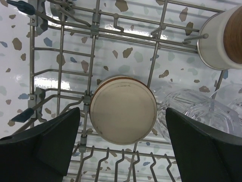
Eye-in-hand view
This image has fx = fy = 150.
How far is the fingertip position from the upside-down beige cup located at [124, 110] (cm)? 1.1
